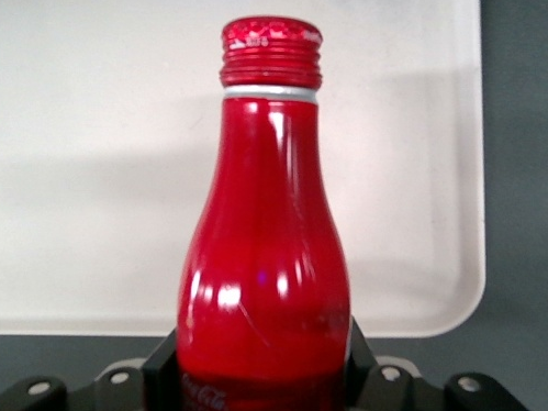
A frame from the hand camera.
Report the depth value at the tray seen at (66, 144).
248 millimetres
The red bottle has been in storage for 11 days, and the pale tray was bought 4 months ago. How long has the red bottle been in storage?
The red bottle has been in storage for 11 days.
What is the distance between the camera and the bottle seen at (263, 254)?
105 millimetres
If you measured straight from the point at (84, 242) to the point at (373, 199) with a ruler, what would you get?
175 millimetres
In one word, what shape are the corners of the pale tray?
Rounded
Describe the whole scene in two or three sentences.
A shiny red bottle with a red screw cap stands out in the middle of the view, with black gripper parts around its lower end. Behind it is a pale, shallow tray with rounded corners, resting on a dark grey surface.
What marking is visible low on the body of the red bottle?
Partial Coca-Cola lettering
